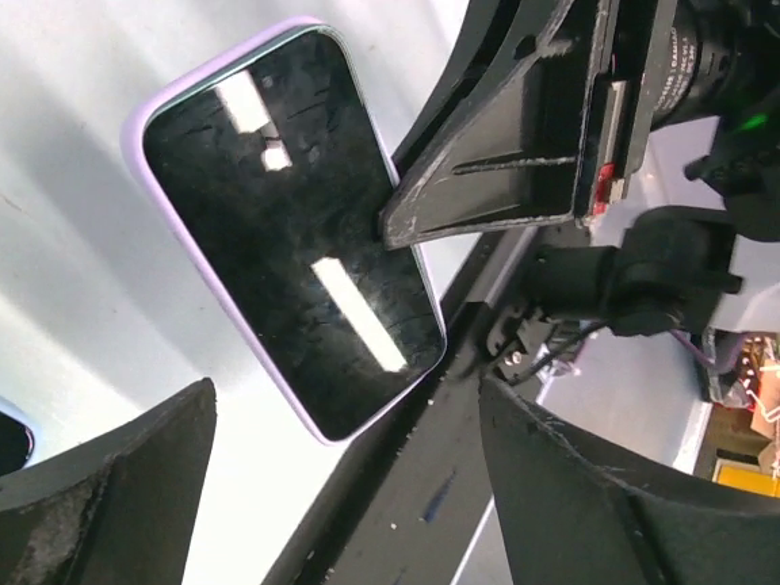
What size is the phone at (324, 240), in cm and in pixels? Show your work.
True size ≈ 14.2 cm
Endpoints: (211, 62), (415, 382)
Size in the image = √((415 − 211)² + (382 − 62)²) = 379 px
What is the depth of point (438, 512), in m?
0.400
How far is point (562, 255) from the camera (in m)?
0.443
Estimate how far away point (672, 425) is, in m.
0.751
